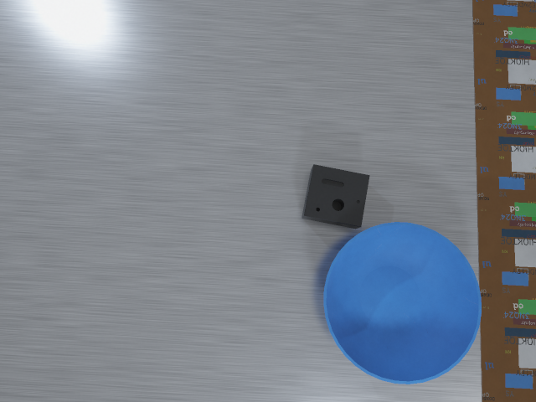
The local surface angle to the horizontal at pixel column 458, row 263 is 63°.
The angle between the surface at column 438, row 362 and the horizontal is 61°.
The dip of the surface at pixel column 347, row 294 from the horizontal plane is 33°.
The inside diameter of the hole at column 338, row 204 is 0.014 m.
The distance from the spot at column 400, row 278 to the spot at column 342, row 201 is 0.119 m.
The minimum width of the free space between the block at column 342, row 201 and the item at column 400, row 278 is 0.012 m.
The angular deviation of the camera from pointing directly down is 8°.
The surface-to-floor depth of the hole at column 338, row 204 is 0.019 m.
